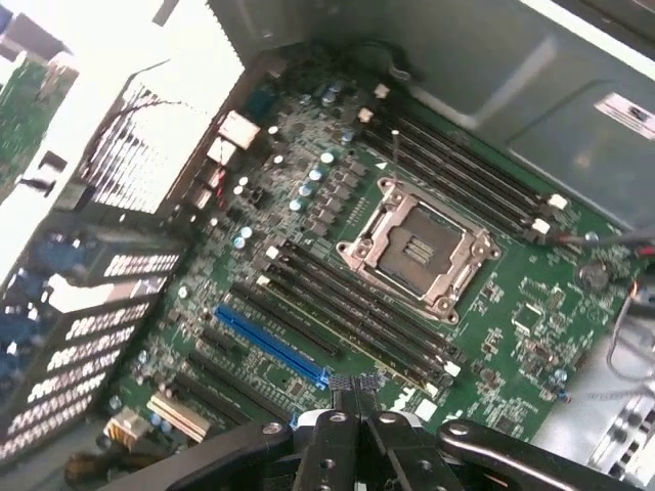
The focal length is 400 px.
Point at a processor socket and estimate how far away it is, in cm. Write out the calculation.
Location: (417, 250)
Edges: (368, 220), (470, 281)
Size in pixels = sqrt((470 - 368)^2 + (281 - 220)^2) = 119 px
True size: about 8.5 cm
Depth = focal length * true size / size in pixels = 400 * 8.5 / 119 = 28.6 cm
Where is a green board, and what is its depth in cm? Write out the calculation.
Location: (524, 297)
Edges: (206, 226), (544, 418)
Size in pixels = sqrt((544 - 206)^2 + (418 - 226)^2) = 389 px
True size: about 28.8 cm
Depth = focal length * true size / size in pixels = 400 * 28.8 / 389 = 29.6 cm
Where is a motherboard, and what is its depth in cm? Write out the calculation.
Location: (369, 242)
Edges: (198, 227), (567, 381)
Size in pixels = sqrt((567 - 198)^2 + (381 - 227)^2) = 400 px
True size: about 29.4 cm
Depth = focal length * true size / size in pixels = 400 * 29.4 / 400 = 29.4 cm
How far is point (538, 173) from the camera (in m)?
0.29
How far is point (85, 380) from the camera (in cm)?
26.8
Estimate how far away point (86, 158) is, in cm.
17.4
